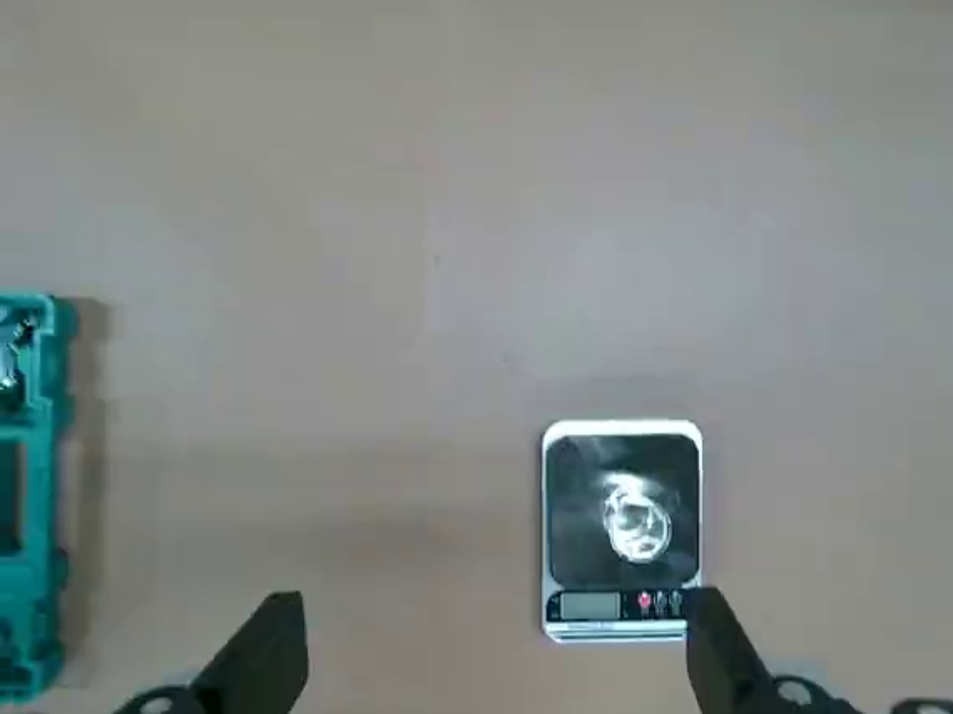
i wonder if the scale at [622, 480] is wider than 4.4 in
yes
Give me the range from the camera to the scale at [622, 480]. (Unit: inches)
23.2 in from the camera.
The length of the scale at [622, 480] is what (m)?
Looks like 0.205 m.
